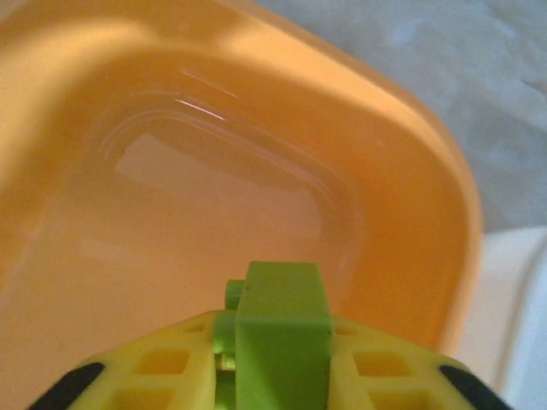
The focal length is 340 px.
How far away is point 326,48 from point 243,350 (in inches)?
3.54

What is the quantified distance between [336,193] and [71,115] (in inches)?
4.63

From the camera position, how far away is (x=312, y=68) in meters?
0.11

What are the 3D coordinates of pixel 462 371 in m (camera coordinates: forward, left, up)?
(0.062, -0.036, -0.031)

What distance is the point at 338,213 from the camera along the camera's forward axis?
163 millimetres

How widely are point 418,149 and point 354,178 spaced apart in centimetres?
4.1

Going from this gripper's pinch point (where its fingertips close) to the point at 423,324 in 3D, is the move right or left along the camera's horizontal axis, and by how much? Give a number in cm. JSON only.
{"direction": "right", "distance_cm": 5.2}

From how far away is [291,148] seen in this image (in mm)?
158

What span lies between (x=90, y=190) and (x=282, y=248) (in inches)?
3.48

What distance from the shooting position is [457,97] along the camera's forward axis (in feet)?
0.62

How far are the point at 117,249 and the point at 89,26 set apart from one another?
0.281 feet

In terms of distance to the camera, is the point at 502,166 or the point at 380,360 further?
the point at 502,166

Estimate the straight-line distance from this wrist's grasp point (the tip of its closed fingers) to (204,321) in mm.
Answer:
20

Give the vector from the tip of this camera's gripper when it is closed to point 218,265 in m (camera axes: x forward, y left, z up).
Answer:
(0.059, 0.023, 0.008)

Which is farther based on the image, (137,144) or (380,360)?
(137,144)

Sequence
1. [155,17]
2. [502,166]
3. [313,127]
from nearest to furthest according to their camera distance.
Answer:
[155,17] < [313,127] < [502,166]

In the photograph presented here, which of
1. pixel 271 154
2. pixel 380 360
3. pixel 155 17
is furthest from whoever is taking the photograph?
pixel 271 154

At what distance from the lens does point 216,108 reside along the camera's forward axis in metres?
0.15

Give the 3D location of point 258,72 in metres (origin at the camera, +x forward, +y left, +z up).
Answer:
(0.121, 0.003, 0.049)

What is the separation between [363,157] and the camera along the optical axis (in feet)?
0.45

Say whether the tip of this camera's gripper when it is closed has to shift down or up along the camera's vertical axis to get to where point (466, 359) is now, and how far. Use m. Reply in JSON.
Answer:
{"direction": "down", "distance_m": 0.023}

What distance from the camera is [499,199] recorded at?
0.622 feet

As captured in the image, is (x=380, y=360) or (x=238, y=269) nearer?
(x=380, y=360)

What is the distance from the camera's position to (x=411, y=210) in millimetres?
132

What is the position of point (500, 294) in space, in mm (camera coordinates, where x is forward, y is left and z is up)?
(123, -86, -32)

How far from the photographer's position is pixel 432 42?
190 mm

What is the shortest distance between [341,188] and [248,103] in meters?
0.06
